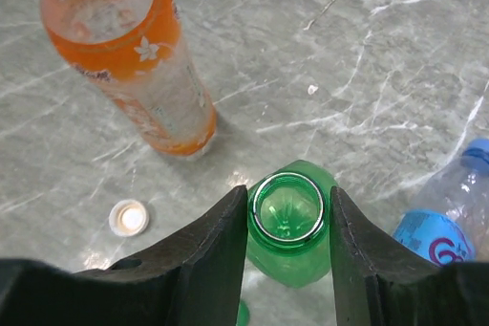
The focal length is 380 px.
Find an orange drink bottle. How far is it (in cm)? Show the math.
Position in the image: (110, 18)
Edges: (59, 54), (177, 10)
Apparent size = √((177 - 59)² + (54 - 10)²) = 126 px
Physical size ≈ 6.1 cm
Depth = focal length × physical size / apparent size = 380 × 6.1 / 126 = 18.4 cm
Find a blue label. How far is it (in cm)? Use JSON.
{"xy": [426, 232], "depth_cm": 27.2}
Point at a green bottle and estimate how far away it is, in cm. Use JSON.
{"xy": [288, 204], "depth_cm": 14.3}
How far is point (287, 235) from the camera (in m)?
0.14
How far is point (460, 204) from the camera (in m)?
0.35
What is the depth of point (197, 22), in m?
0.38
